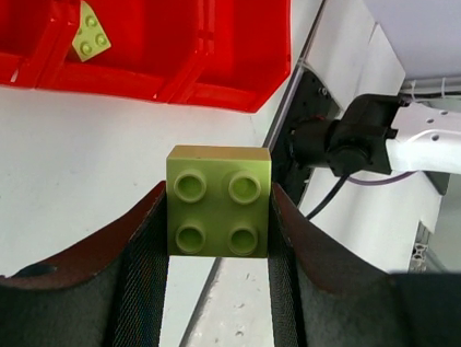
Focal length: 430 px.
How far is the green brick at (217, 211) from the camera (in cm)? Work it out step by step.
Real size ≈ 3.4 cm
Edges: (216, 255), (219, 147)
Size in pixels = √((219 − 216)² + (255 − 147)²) = 108 px
Depth = focal length × real size ÷ size in pixels = 430 × 3.4 ÷ 108 = 13.5 cm
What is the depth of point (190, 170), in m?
0.129
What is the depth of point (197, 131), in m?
0.459
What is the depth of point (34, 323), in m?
0.047
